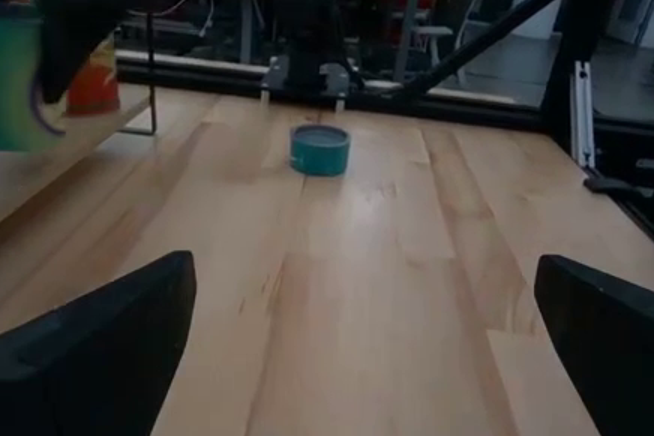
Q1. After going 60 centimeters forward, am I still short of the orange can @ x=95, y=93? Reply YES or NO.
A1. NO

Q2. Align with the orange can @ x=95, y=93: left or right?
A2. left

